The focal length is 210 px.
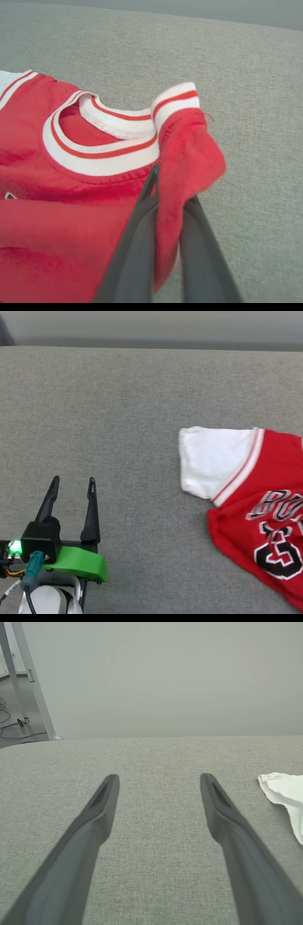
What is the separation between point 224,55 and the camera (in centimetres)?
24.7

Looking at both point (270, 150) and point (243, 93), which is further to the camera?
point (243, 93)

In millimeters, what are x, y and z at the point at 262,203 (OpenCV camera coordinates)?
(94, 44, 170)

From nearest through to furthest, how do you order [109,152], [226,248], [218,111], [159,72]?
[226,248] → [109,152] → [218,111] → [159,72]

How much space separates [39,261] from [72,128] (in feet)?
0.37

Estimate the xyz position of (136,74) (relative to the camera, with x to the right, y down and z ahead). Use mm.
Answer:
(-18, -89, 238)

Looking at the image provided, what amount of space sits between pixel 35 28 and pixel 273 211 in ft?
1.22

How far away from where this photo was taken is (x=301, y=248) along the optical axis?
0.15 meters

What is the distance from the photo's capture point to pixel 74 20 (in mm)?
302

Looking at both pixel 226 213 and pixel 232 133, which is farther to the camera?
pixel 232 133

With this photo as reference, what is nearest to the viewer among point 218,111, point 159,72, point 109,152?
point 109,152

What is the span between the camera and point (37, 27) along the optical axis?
11.63 inches

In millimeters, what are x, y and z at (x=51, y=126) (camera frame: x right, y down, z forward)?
(-94, -24, 197)

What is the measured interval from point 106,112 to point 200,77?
0.369ft

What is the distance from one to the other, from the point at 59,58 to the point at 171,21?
0.539 feet

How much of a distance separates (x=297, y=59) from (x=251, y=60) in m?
0.06

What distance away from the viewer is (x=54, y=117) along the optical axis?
0.661 feet

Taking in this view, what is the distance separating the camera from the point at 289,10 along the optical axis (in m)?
0.39

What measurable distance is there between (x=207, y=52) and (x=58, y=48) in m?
0.19

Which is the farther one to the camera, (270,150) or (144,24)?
(144,24)

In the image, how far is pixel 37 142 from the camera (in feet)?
0.62

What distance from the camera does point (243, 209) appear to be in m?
0.17

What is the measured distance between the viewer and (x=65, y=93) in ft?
0.72
